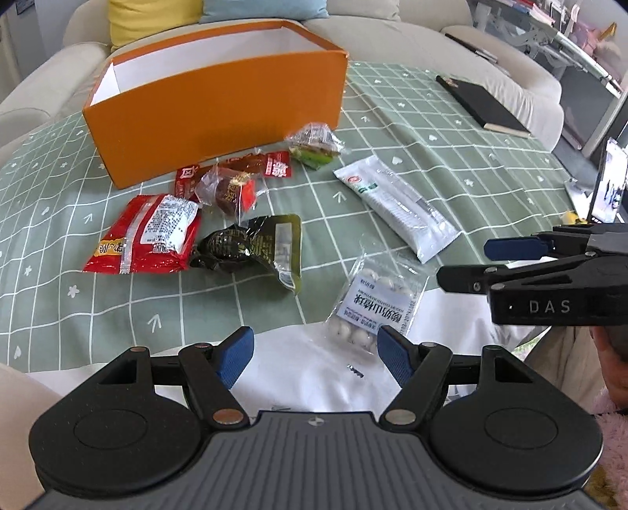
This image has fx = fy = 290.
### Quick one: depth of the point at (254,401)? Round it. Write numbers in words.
Eighteen centimetres

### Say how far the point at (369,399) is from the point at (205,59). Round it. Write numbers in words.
Fifty centimetres

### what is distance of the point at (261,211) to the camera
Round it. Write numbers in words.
Twenty-seven centimetres

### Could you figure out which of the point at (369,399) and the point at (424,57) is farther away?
The point at (424,57)

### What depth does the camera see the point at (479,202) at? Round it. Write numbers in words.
Thirty-one centimetres

